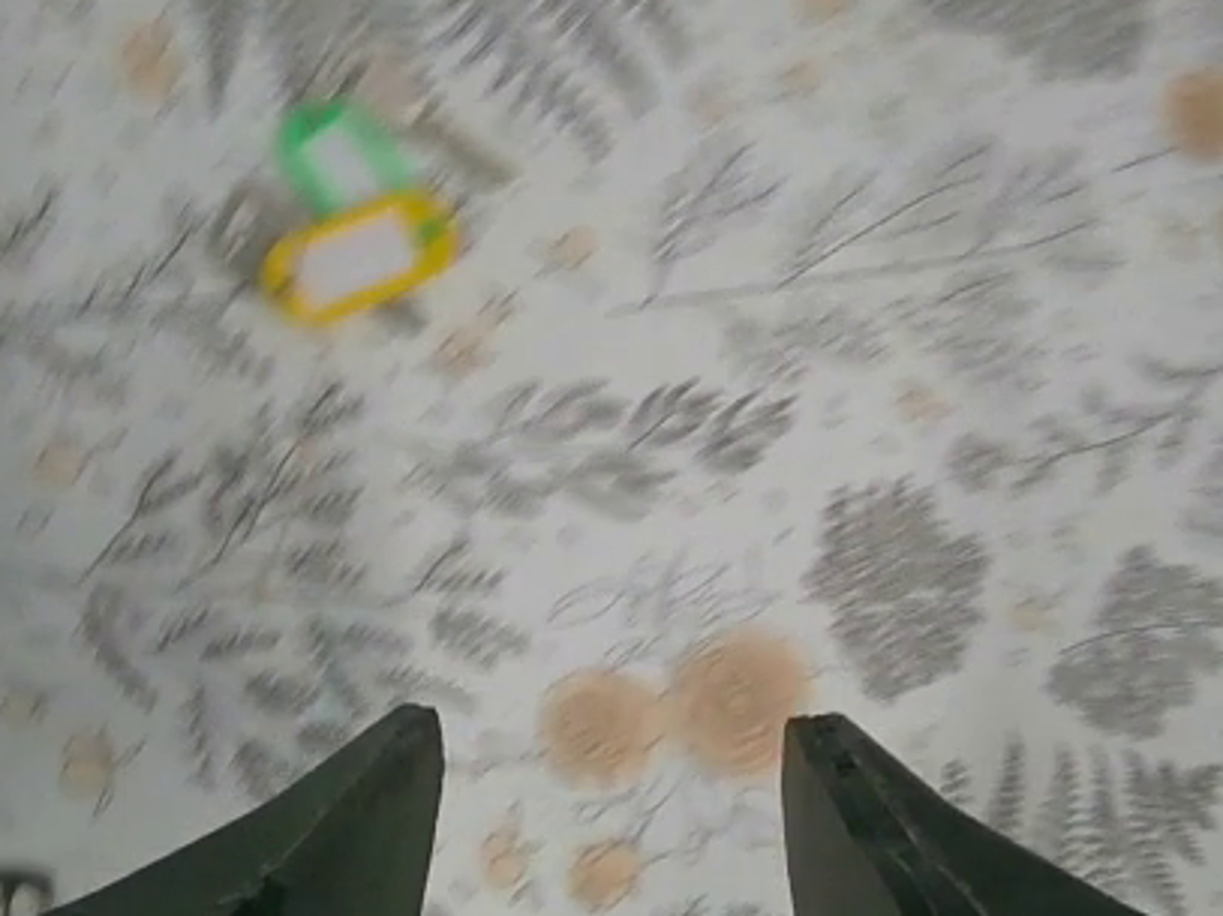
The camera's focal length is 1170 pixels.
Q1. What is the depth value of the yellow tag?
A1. Approximately 27.7 cm.

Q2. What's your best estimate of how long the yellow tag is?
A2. Roughly 4.7 cm.

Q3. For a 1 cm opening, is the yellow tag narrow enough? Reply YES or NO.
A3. NO.

